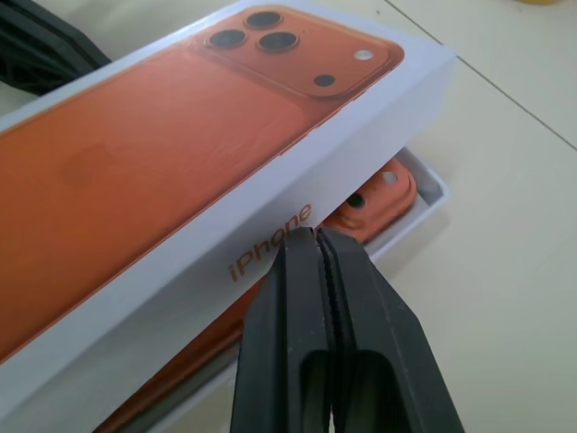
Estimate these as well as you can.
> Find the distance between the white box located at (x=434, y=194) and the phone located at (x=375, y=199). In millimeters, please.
I get 42 mm.
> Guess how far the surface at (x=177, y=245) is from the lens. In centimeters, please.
Estimated at 8.1 cm.
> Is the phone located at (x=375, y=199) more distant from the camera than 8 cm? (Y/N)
Y
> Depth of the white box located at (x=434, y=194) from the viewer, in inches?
It's 6.7 in away.
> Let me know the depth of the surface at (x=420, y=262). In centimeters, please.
Its depth is about 15.8 cm.
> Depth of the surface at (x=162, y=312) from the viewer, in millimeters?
About 80 mm from the camera.
